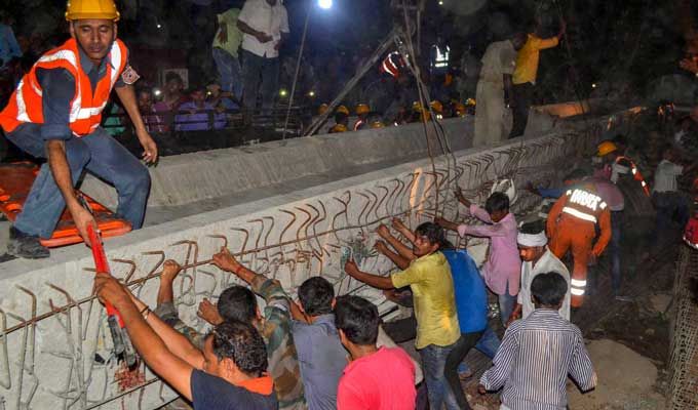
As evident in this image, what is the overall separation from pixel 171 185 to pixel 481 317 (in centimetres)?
306

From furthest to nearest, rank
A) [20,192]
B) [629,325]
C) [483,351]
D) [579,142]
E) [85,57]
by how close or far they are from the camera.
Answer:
[579,142] → [629,325] → [483,351] → [20,192] → [85,57]

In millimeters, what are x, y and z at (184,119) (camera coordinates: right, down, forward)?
(-2296, -1195, 8016)

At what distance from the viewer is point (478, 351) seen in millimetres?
5641

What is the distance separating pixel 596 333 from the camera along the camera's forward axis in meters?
6.50

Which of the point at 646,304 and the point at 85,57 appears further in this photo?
the point at 646,304

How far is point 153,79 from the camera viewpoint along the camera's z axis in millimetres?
10609

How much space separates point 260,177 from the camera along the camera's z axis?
620cm

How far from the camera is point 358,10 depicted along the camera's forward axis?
14000 millimetres

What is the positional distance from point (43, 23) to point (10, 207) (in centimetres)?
565

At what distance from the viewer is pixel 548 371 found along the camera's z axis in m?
3.62

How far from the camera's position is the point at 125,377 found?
3289 millimetres

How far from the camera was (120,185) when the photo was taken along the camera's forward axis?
3.72m

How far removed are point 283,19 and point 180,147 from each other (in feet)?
7.58

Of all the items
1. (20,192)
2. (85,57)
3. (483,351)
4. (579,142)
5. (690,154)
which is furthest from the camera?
(690,154)

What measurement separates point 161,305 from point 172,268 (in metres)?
0.22

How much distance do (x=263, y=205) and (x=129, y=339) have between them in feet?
4.43

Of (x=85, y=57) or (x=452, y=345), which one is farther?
(x=452, y=345)

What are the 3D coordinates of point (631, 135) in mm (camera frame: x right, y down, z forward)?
(6370, -1561, 12953)

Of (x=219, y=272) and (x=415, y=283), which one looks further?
(x=415, y=283)

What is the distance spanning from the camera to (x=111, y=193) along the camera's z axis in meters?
5.09

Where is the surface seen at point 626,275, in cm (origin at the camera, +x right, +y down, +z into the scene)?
(387, 98, 802)

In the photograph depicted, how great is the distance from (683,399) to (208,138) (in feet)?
20.0
